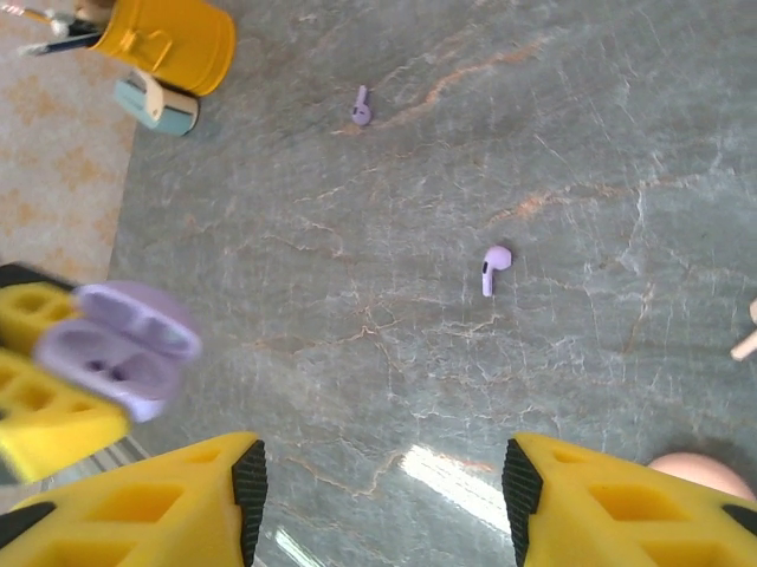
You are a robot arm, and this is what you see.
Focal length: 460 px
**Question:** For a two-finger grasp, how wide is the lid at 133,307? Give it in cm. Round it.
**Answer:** 2 centimetres.

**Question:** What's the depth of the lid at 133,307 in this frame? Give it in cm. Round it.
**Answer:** 17 centimetres.

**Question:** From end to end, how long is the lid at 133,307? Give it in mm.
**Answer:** 46 millimetres.

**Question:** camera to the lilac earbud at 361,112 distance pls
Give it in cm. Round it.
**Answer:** 36 centimetres.

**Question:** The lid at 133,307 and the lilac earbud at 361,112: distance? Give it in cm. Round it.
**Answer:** 25 centimetres.

